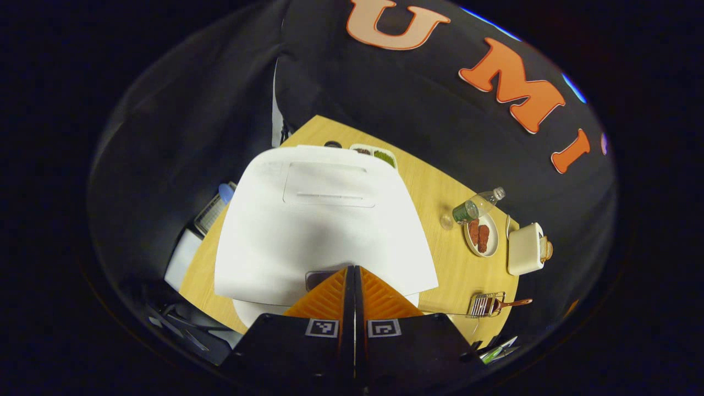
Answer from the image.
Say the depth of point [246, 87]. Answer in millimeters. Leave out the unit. 481
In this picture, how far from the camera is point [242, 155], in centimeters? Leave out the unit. 84.1
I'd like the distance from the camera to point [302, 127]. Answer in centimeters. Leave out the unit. 53.6
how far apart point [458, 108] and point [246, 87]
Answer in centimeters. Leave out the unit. 80.0
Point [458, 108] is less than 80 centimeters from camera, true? yes
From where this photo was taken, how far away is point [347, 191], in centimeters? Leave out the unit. 21.1
